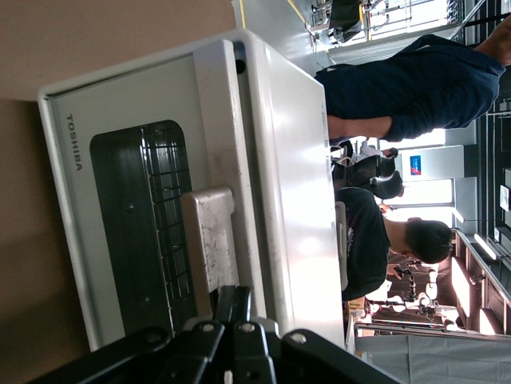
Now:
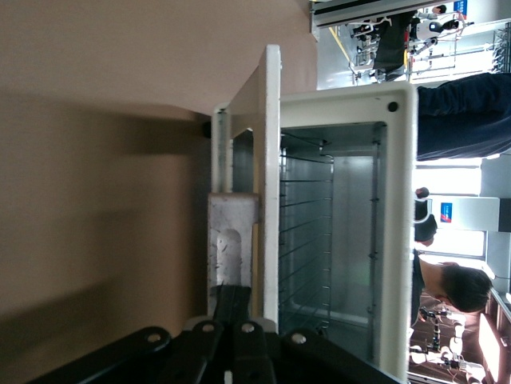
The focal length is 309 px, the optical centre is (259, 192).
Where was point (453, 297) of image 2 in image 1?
[417, 251]
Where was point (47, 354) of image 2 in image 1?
out of view
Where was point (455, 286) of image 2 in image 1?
[418, 240]
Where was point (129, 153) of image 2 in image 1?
out of view
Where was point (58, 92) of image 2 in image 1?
out of view
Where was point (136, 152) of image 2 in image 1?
out of view
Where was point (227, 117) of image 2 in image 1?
[56, 103]
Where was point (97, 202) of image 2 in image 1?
out of view
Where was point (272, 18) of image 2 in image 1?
out of view
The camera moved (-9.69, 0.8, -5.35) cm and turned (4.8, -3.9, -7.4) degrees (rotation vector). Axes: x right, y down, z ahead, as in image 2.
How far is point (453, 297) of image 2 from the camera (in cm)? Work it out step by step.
In image 1: (417, 251)
Lens distortion: small
Without the rotation = (417, 251) rotated by (-4.8, 3.9, 7.4) degrees = (437, 304)
Shift in x = 437 − 453 = -16 px
Pixels from centre = 437 − 259 = 178 px
Depth = (focal length × move right − pixels from centre × move ahead) / shift = (309 × (-9.69) − 178 × (-5.35)) / (-16) = (-2994.21 − (-952.3)) / (-16) = -2041.91 / (-16) = 127.6 cm
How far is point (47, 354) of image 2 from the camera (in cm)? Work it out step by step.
In image 1: out of view, so can't triangulate
Depth ≈ 19.6 cm
